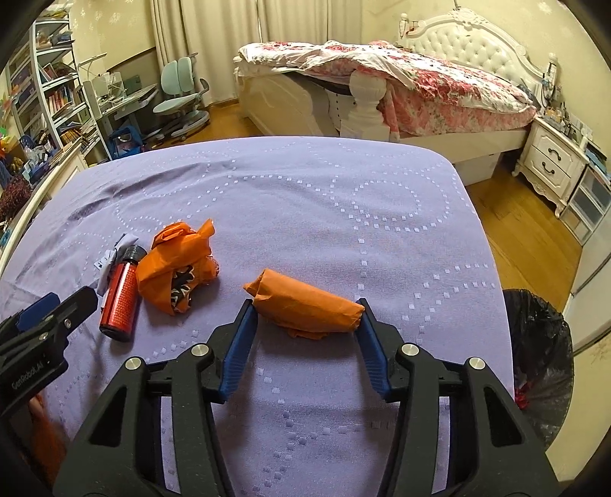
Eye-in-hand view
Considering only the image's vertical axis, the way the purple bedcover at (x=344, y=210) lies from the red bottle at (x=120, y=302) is up.
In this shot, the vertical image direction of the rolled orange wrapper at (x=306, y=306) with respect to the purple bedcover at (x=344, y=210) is down.
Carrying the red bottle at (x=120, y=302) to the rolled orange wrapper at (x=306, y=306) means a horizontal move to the right in the frame.
